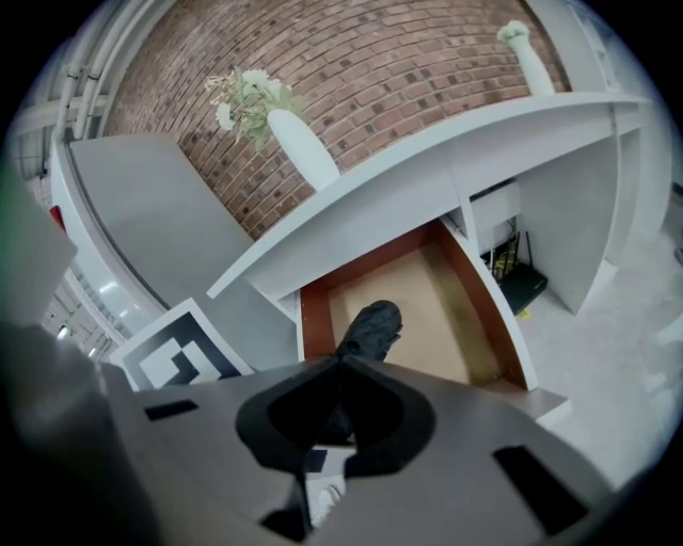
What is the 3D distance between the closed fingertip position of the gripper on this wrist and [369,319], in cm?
12.7

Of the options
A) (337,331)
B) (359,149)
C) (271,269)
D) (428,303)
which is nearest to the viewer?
(271,269)

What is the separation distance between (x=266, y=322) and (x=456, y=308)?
24.10 inches

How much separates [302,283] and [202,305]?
397 mm

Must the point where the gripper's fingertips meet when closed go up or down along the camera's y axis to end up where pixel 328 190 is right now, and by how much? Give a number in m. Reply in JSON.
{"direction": "up", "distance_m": 0.115}

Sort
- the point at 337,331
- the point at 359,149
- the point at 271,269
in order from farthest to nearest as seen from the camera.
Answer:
the point at 359,149 → the point at 337,331 → the point at 271,269

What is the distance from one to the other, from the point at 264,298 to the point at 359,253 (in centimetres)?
56.6

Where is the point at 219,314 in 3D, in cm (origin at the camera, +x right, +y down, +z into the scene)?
(-38.8, 12.4, 42.9)

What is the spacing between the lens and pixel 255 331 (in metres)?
0.522

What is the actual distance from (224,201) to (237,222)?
0.525 ft

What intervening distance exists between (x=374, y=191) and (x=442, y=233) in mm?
155

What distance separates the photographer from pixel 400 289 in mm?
304

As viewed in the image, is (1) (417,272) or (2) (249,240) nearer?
(1) (417,272)

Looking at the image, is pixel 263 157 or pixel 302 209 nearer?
pixel 302 209

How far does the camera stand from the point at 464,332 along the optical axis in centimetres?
21.5

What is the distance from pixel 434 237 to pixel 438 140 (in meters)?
0.245

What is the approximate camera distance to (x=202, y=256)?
0.449 m

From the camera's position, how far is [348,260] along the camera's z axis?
211 millimetres

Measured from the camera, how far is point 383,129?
0.494m

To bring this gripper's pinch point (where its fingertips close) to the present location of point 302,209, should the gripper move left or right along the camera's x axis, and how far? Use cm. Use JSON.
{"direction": "left", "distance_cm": 2.4}

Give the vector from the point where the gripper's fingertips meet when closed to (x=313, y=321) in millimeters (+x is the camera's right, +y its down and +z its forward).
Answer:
(-50, 37, 196)

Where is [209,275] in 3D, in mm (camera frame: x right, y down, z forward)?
(-445, 3, 451)

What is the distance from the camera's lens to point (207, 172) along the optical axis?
577mm

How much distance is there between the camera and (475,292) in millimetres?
192

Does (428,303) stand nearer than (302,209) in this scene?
No

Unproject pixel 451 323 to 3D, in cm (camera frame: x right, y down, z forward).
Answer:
(18.1, 8.1, 23.2)

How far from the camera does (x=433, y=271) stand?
282 mm
